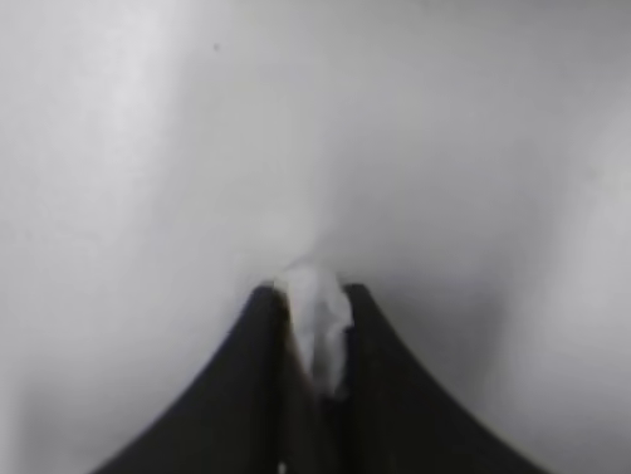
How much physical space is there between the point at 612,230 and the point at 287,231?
0.071 m

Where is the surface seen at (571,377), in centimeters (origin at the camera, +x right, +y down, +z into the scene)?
(5.8, 3.2, 14.3)

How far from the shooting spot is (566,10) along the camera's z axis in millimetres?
122

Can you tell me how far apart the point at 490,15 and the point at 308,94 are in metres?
0.039

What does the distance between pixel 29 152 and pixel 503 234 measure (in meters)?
0.100

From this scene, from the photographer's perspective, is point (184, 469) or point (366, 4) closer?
point (184, 469)

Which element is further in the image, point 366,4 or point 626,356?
point 626,356

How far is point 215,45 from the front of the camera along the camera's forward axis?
120 mm

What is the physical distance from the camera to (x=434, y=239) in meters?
0.133

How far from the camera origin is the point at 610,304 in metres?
0.139

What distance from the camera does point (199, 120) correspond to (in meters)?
0.124

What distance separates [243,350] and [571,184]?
8.0cm

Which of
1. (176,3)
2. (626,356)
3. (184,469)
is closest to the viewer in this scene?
(184,469)

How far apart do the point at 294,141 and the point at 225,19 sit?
0.027m

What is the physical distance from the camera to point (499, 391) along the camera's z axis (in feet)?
0.469

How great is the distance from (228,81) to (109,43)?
24 millimetres

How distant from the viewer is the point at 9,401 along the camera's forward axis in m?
0.138

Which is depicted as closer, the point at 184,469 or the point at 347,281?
the point at 184,469

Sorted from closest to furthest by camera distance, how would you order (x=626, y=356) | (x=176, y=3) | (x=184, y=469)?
1. (x=184, y=469)
2. (x=176, y=3)
3. (x=626, y=356)

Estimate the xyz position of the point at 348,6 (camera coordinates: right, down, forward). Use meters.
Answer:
(0.007, -0.045, 0.119)

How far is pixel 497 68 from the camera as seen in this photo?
12.4cm

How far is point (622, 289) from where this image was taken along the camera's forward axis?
0.138 metres

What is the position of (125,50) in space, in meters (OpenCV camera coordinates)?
(-0.037, -0.036, 0.120)
